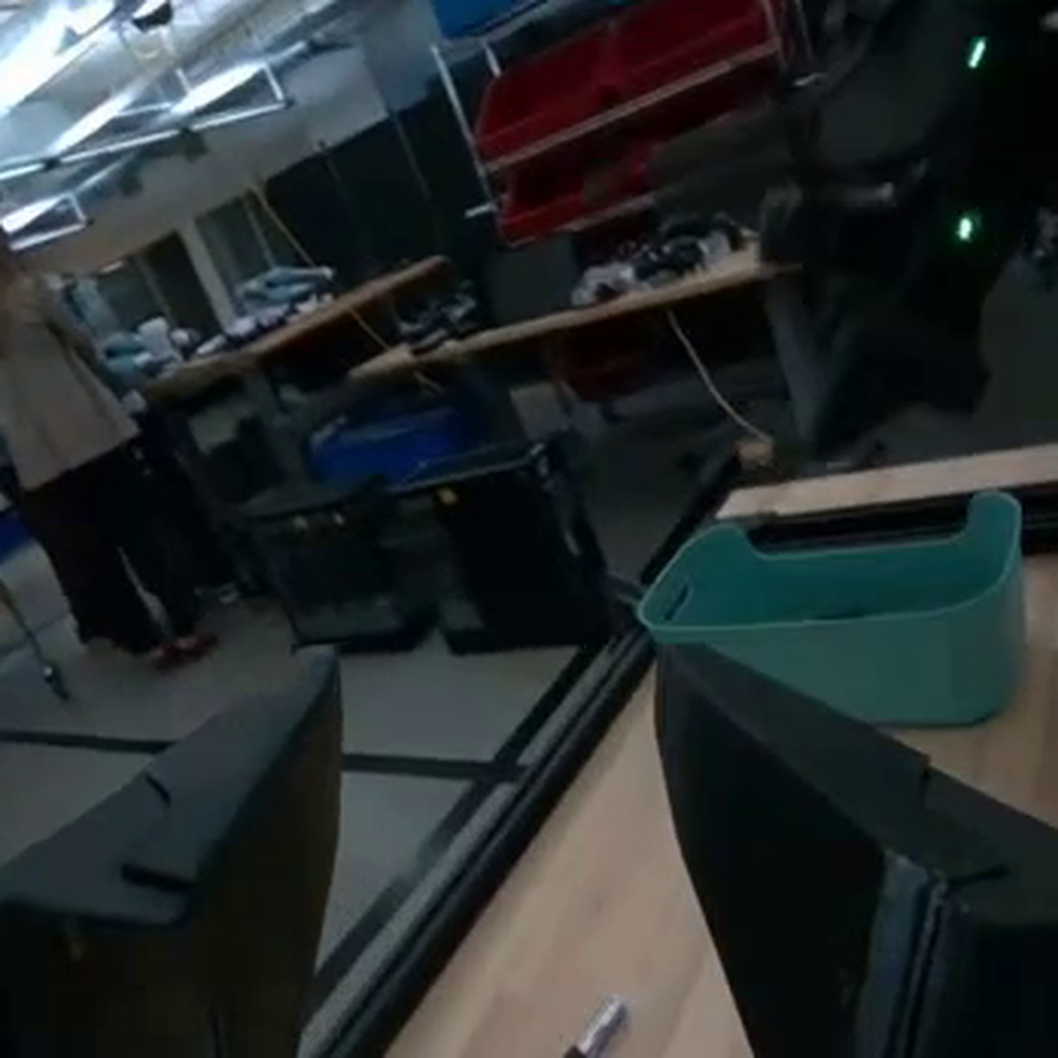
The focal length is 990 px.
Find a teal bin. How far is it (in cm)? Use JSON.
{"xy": [880, 627], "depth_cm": 50.5}
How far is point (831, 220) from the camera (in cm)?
44.9
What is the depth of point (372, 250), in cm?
451.1
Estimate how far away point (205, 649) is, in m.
3.706
